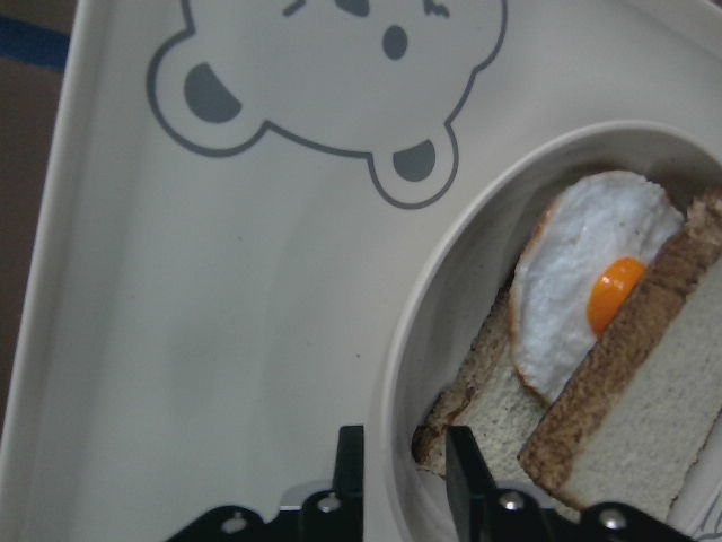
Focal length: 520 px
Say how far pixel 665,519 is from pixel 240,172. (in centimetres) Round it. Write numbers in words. Twenty centimetres.
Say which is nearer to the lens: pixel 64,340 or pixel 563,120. Pixel 64,340.
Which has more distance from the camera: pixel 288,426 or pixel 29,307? Pixel 288,426.
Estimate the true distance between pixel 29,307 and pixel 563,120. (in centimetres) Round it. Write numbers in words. Twenty centimetres.
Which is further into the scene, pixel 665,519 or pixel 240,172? Pixel 665,519.
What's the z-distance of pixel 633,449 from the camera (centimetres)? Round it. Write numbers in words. Seventeen centimetres.
